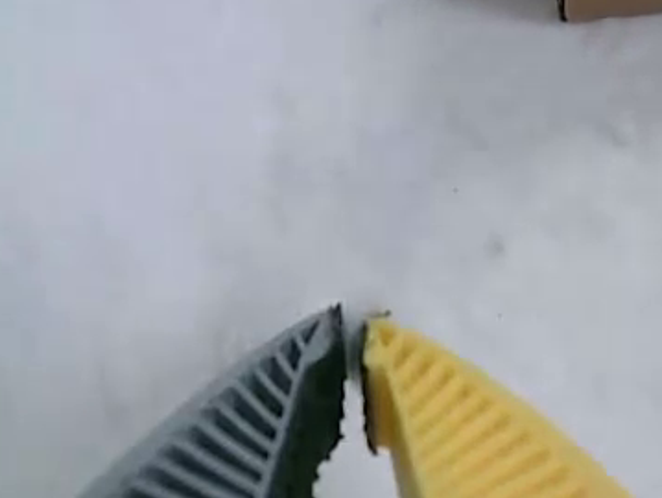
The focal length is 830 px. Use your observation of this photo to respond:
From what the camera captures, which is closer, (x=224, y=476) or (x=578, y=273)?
(x=224, y=476)

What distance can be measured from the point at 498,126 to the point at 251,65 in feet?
0.231

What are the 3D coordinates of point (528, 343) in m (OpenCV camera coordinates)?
(0.042, 0.020, 0.175)

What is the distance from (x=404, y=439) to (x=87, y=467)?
0.104 meters

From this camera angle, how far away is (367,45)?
0.217m

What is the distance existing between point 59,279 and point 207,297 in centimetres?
3.9

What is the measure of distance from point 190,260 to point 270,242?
0.065 feet

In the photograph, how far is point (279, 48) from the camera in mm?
224

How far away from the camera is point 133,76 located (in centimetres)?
23.3

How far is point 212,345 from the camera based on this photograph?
19.4cm

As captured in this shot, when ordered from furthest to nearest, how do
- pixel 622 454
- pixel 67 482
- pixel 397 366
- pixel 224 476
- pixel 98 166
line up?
pixel 98 166
pixel 67 482
pixel 622 454
pixel 397 366
pixel 224 476

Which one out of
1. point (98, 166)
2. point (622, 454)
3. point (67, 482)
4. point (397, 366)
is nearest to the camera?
point (397, 366)

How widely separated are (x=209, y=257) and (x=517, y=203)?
7.4 centimetres

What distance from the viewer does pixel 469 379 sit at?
117 millimetres

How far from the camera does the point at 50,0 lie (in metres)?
0.253

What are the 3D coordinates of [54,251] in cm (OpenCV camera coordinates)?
(-6.9, 0.0, 21.5)

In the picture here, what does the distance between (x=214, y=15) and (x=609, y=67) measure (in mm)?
110

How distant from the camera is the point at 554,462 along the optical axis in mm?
98

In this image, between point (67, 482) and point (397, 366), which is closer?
point (397, 366)

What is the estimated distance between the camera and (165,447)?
103 mm

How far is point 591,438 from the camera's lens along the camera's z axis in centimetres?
16.4

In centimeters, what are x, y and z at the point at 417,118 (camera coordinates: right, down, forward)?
(2.1, -3.2, 20.4)

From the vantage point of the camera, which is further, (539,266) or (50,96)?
(50,96)
